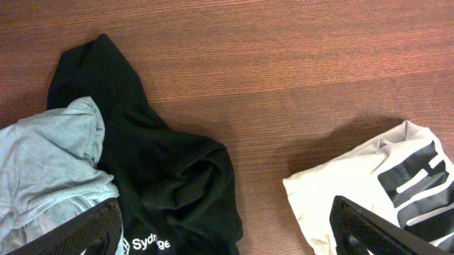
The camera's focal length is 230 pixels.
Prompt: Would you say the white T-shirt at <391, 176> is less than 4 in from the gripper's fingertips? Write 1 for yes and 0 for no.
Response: 0

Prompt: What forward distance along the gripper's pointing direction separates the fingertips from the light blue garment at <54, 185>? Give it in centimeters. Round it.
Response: 11 cm

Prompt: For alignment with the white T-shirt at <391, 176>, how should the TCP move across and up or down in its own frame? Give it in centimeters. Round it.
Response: 19 cm to the right, 9 cm down

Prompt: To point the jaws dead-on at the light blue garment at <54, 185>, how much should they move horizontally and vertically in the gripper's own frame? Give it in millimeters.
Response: 179 mm to the left, 86 mm down

